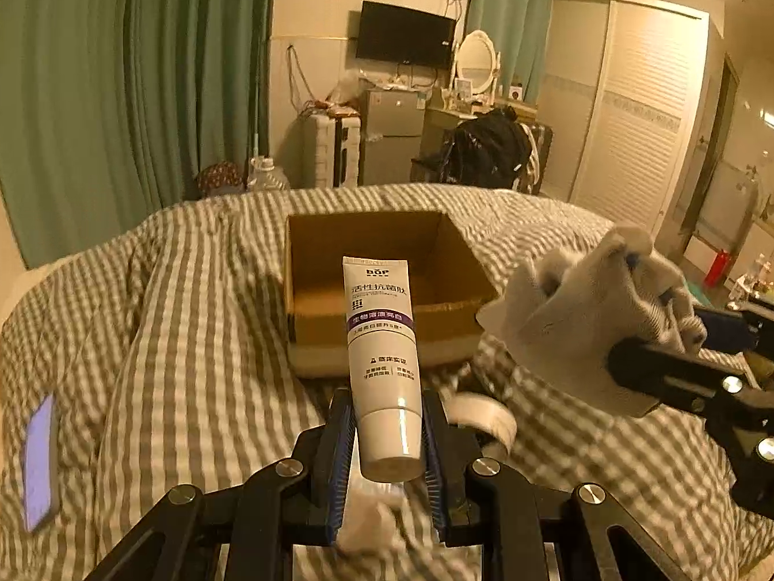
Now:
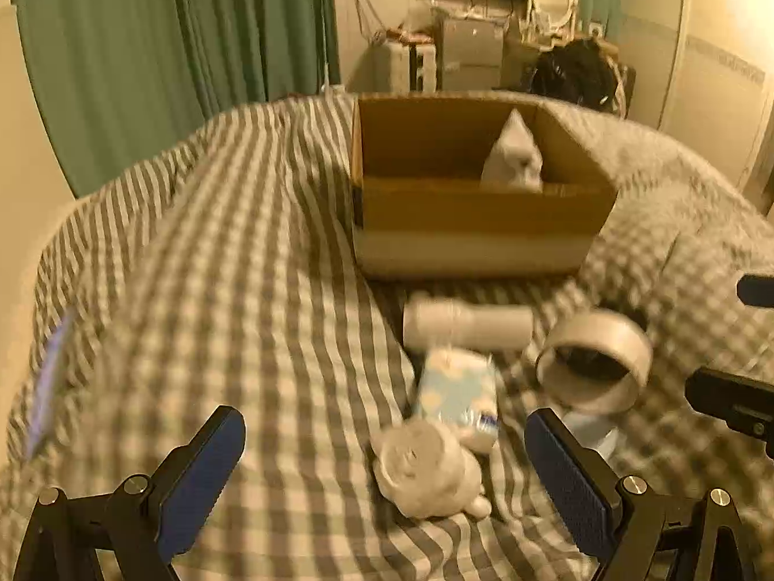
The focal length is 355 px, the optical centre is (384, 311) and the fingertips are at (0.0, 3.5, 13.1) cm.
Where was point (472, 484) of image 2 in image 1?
[390, 530]
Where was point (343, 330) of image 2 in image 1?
[287, 423]
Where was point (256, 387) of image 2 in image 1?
[237, 471]
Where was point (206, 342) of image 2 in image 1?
[196, 442]
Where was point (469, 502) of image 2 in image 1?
[389, 542]
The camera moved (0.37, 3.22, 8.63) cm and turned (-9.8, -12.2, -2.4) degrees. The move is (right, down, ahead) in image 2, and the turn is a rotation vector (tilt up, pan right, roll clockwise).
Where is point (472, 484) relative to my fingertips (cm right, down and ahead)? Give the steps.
Match in image 1: (390, 530)
Lens distortion: too large to triangulate
Depth ≈ 17.2 cm
Right of the camera ≈ 4.8 cm
Down from the camera ≈ 9.4 cm
From the fingertips = (right, down, depth) - fingertips = (4.8, 9.4, 17.2) - (0.0, 3.5, 13.1) = (4.8, 5.9, 4.1) cm
Would closing now pinch that exact spot? no
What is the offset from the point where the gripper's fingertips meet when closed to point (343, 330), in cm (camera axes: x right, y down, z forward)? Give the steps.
Match in image 1: (287, 423)
Lens distortion: too large to triangulate
Depth ≈ 24.7 cm
Right of the camera = (x - centre x) × depth / focal length = (343 - 384) × 24.7 / 355 = -2.9 cm
Down from the camera = (y - centre y) × depth / focal length = (330 - 311) × 24.7 / 355 = 1.3 cm
From the fingertips = (right, down, depth) - fingertips = (-2.9, 1.3, 24.7) - (0.0, 3.5, 13.1) = (-2.9, -2.2, 11.6) cm
Would closing now pinch that exact spot? no
